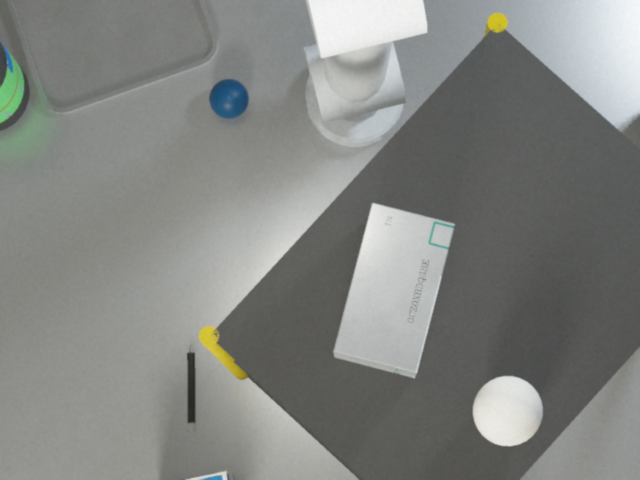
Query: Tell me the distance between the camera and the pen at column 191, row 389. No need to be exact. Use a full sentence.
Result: The photo places the pen at column 191, row 389 at a depth of 2.4 m.
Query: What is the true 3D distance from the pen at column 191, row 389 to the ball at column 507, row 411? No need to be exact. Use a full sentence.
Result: The 3D distance between the pen at column 191, row 389 and the ball at column 507, row 411 comes to 0.7 m.
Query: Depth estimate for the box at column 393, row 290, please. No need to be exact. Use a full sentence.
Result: Looking through the camera, the box at column 393, row 290 is about 1.8 m away.
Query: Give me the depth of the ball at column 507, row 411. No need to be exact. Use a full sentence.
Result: As far as I can tell, the ball at column 507, row 411 is 1.8 m from the camera.
